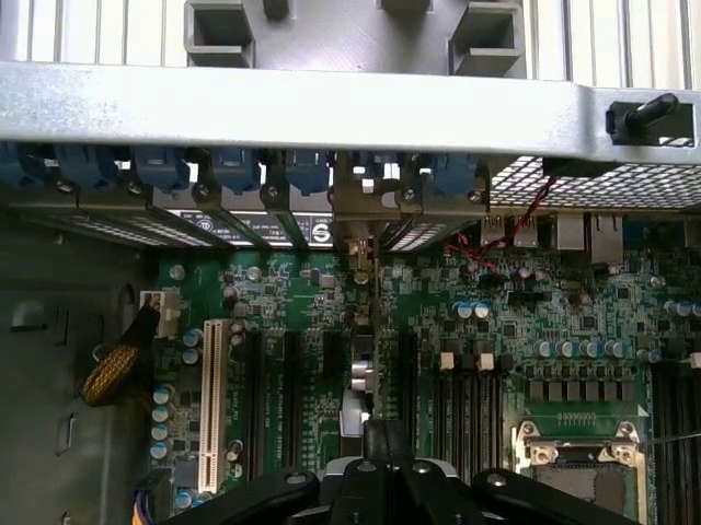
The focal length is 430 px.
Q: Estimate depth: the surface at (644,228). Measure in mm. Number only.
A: 239
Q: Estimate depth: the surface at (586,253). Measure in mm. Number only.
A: 219
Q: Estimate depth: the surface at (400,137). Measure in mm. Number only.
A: 88
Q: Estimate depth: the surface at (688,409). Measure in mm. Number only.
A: 237
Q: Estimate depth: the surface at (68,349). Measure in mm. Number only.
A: 169
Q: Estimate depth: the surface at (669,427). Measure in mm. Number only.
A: 237
